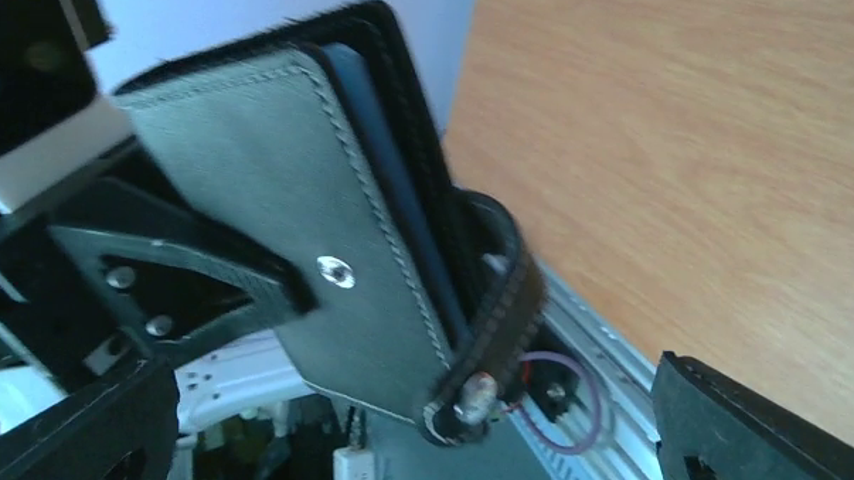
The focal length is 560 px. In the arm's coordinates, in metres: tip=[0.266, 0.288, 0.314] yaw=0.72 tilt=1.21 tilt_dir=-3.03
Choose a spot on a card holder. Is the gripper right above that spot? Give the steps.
Card holder: pixel (255, 126)
Going straight down, the gripper lands at: (458, 379)
Error right in the picture: about -0.024 m
Error up in the picture: about 0.048 m
Picture right, in the arm's axes = (cos(yaw), sin(yaw)) = (cos(0.72), sin(0.72)) = (0.752, 0.659)
Picture up, in the arm's axes = (-sin(yaw), cos(yaw)) = (-0.659, 0.752)
Move = error right * picture right + error up * picture up = -0.024 * (0.752, 0.659) + 0.048 * (-0.659, 0.752) = (-0.050, 0.020) m
Goal = tip + move = (0.266, 0.288) + (-0.050, 0.020) = (0.216, 0.308) m
Distance to move = sqrt((-0.050)^2 + 0.020^2) = 0.054 m
Lined up (within 0.02 m)? 0.054 >= 0.02, so no
